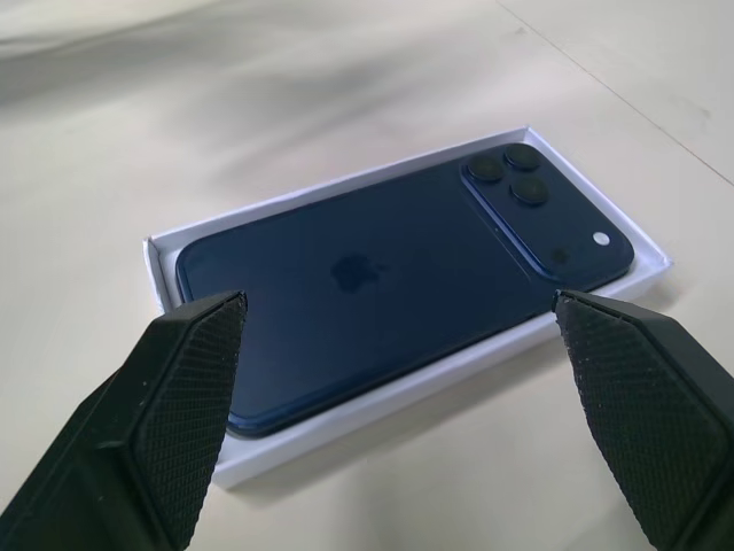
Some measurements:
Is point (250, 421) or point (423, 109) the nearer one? Point (250, 421).
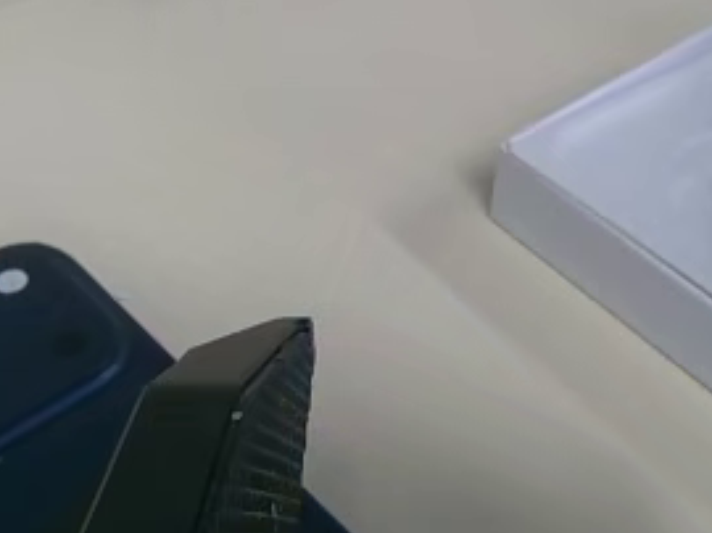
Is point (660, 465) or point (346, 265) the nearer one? Point (660, 465).
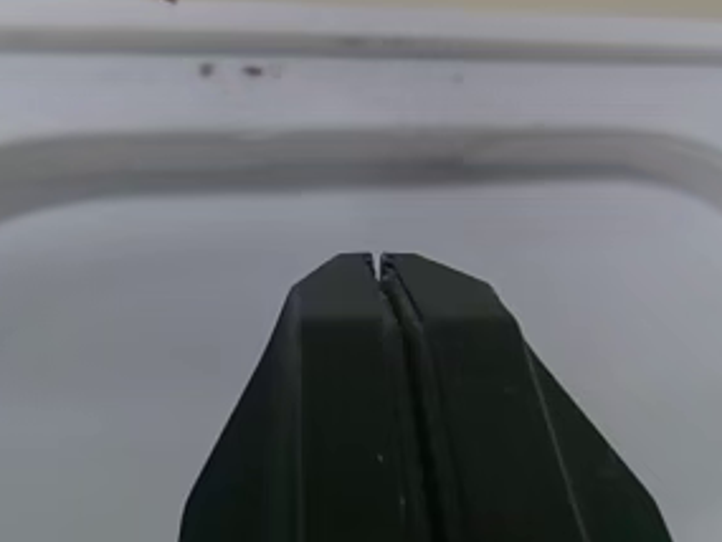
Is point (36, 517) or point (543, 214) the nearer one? Point (36, 517).
